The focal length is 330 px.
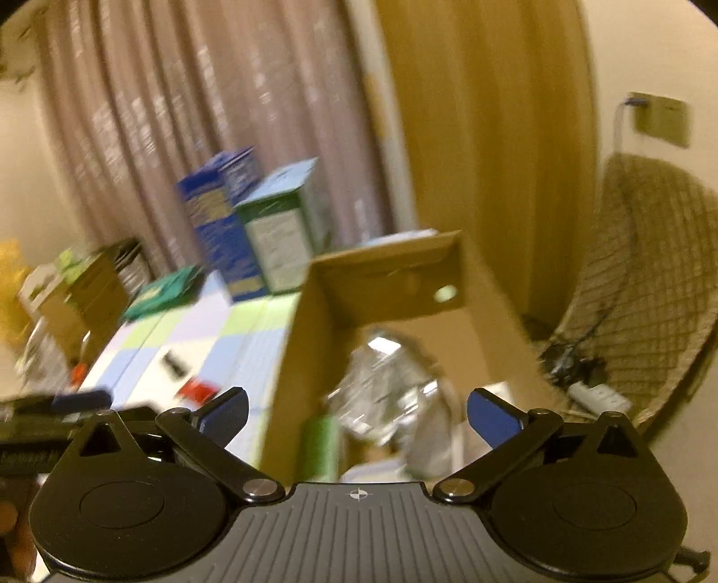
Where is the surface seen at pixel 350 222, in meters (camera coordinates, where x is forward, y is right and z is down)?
(1.581, -0.034, -0.427)

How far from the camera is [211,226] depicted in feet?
1.879

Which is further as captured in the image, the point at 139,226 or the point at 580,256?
the point at 139,226

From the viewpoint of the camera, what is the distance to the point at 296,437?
293 mm

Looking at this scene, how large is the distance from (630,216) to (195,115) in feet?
5.438

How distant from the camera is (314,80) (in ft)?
3.924

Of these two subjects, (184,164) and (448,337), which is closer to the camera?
(448,337)

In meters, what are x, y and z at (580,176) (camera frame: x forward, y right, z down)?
(0.665, 0.563, -0.339)

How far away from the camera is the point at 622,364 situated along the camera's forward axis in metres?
0.575

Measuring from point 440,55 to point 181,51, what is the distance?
1286 millimetres

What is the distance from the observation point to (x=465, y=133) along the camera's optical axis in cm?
62.5

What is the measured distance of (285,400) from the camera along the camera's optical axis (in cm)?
29.1

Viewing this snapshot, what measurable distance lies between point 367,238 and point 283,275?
1.044m

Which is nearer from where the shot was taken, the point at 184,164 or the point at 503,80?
the point at 503,80

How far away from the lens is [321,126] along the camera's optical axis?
1.321 metres

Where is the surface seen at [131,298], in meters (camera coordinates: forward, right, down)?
(1.419, -1.141, -0.066)

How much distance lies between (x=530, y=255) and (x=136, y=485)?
91.9 cm

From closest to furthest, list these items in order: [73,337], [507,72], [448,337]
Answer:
[448,337]
[507,72]
[73,337]

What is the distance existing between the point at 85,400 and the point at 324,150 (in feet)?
4.720

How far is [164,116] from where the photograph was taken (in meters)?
1.219

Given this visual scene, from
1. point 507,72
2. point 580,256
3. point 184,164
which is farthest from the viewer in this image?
point 184,164

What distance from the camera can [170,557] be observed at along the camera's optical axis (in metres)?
0.035

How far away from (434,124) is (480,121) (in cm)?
10.6
